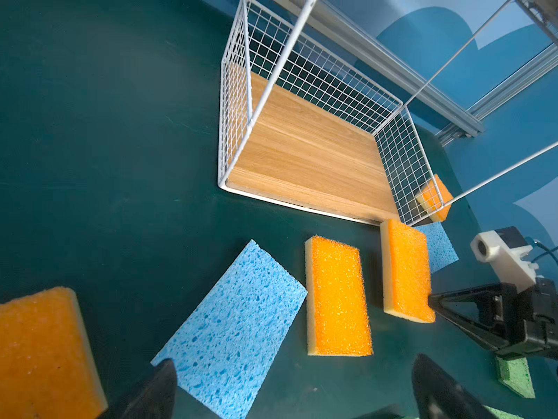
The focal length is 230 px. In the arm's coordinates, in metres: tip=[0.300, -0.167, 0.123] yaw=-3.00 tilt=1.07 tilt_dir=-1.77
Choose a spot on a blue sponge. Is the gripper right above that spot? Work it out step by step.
Blue sponge: pixel (223, 348)
Going straight down, the gripper lands at: (218, 372)
Gap right in the picture ~ 0.001 m
Gap up in the picture ~ 0.016 m
Picture right, in the arm's axes = (cos(yaw), sin(yaw)) = (cos(-3.00), sin(-3.00)) = (-0.990, -0.141)
Picture up, in the arm's axes = (-sin(yaw), cos(yaw)) = (0.141, -0.990)
Move = gap right * picture right + gap up * picture up = 0.001 * (-0.990, -0.141) + 0.016 * (0.141, -0.990) = (0.001, -0.016) m
Target = tip + move = (0.300, -0.167) + (0.001, -0.016) = (0.301, -0.183) m
Distance to move = sqrt(0.001**2 + (-0.016)**2) = 0.016 m
Lined up (within 0.02 m)? 0.016 < 0.02, so yes
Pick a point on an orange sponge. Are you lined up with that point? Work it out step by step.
Orange sponge: pixel (407, 278)
Going straight down, the gripper lands at: (218, 372)
Gap right in the picture ~ 0.207 m
Gap up in the picture ~ 0.093 m
Picture right, in the arm's axes = (cos(yaw), sin(yaw)) = (cos(-3.00), sin(-3.00)) = (-0.990, -0.141)
Picture up, in the arm's axes = (-sin(yaw), cos(yaw)) = (0.141, -0.990)
Move = gap right * picture right + gap up * picture up = 0.207 * (-0.990, -0.141) + 0.093 * (0.141, -0.990) = (-0.192, -0.121) m
Target = tip + move = (0.300, -0.167) + (-0.192, -0.121) = (0.108, -0.288) m
Distance to move = sqrt((-0.192)**2 + (-0.121)**2) = 0.227 m
Lined up (within 0.02 m)? 0.227 >= 0.02, so no
